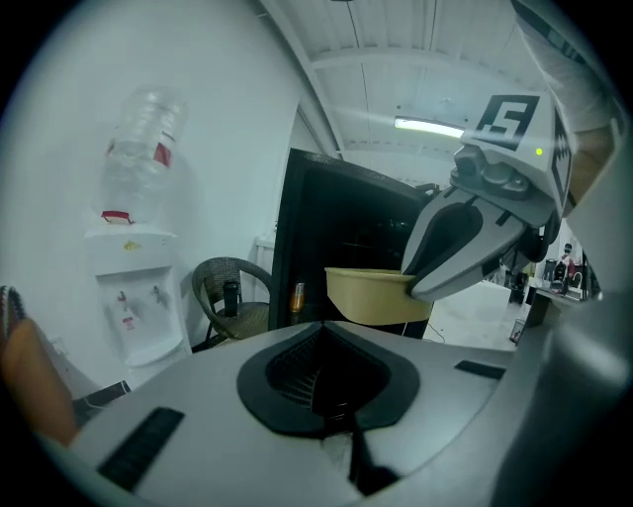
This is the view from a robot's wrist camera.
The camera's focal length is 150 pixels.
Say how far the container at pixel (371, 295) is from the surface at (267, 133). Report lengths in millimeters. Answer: 1402 millimeters
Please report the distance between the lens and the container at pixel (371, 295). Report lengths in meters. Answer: 0.119 meters
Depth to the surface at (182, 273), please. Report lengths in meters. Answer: 0.649 meters
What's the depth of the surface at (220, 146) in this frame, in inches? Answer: 27.0 inches
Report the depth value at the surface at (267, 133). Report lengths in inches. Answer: 39.2 inches
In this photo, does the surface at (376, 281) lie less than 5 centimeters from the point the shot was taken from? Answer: no
